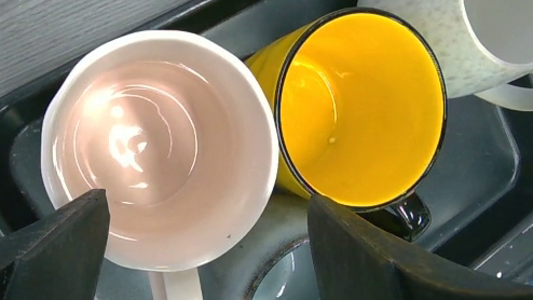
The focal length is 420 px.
To close the horizontal gap between the yellow cup and the gripper by moving only the yellow cup, should it be shifted left or right?
a: right
b: left
Answer: b
Suppose the gripper grabbed at its current spot and missed the yellow cup; from the camera's view, was the yellow cup to the left or right of the miss?
a: left
b: right
Answer: b
